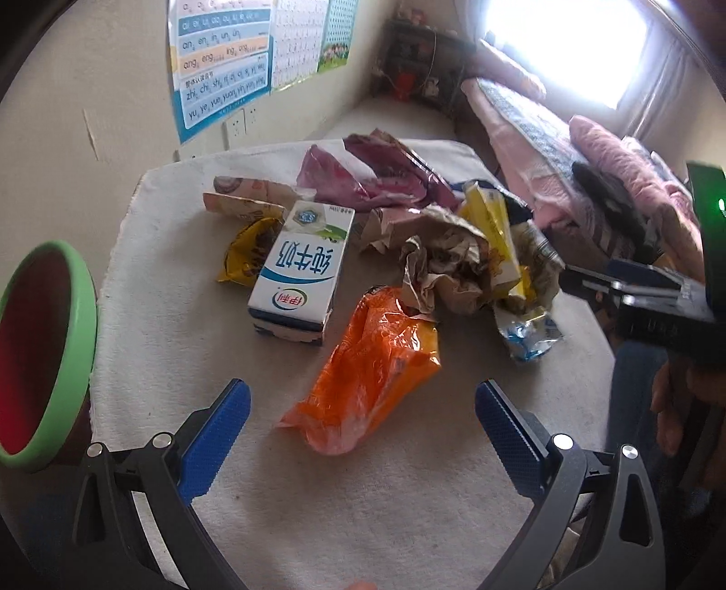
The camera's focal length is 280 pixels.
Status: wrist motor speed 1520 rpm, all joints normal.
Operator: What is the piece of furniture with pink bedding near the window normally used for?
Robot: It is normally used for sleeping or resting.
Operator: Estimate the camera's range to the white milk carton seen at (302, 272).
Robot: Around 18.1 cm.
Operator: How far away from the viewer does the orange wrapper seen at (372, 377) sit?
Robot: Around 13.6 cm.
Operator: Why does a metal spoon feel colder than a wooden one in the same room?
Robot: Metal conducts heat away from the hand faster than wood does.
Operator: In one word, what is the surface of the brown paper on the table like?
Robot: Crumpled
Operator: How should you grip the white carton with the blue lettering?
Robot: Gently, without crushing it.
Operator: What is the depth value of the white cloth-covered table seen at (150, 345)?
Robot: Around 16.7 cm.
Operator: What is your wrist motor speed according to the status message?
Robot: The wrist motor speed is 1520 rpm.
